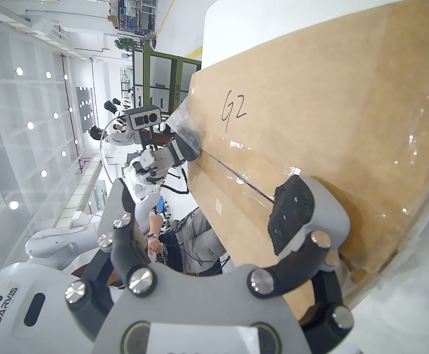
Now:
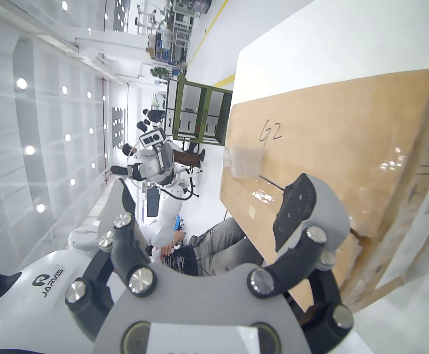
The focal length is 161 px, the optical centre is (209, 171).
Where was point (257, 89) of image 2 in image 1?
[227, 56]
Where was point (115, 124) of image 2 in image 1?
[82, 106]
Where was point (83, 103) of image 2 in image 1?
[43, 85]
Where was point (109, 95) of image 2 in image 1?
[71, 73]
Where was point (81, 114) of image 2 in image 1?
[42, 98]
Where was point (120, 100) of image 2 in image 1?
[85, 78]
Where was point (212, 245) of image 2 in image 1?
[193, 228]
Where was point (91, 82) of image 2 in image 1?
[49, 60]
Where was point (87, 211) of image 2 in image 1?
[65, 202]
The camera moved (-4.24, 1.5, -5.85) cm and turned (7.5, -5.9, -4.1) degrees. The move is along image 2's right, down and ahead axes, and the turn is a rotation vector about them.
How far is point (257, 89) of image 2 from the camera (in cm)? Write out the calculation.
Match in image 1: (227, 56)
Lens distortion: too large to triangulate
Estimated depth: about 54.3 cm
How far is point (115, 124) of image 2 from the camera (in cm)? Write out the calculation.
Match in image 1: (82, 106)
Lens distortion: too large to triangulate
Estimated depth: about 604.4 cm
